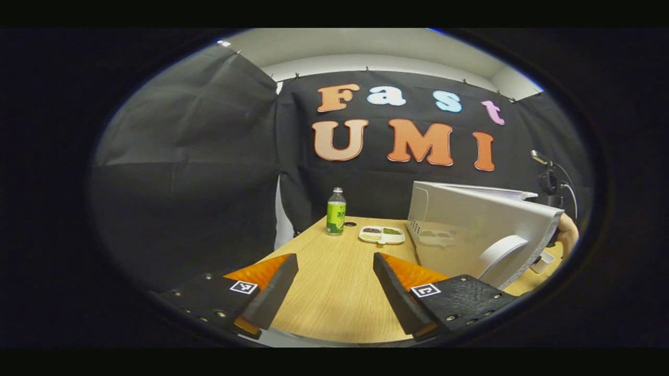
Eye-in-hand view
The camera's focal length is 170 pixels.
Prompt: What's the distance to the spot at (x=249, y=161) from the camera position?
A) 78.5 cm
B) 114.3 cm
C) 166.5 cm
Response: A

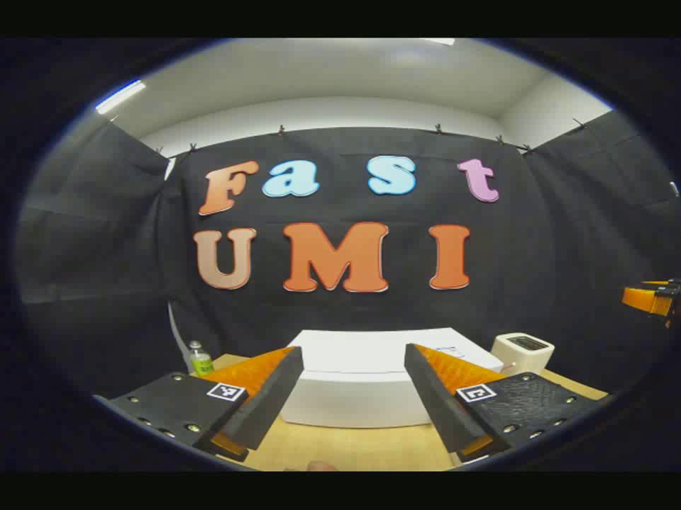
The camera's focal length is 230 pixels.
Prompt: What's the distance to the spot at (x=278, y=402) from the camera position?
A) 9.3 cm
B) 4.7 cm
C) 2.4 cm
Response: A

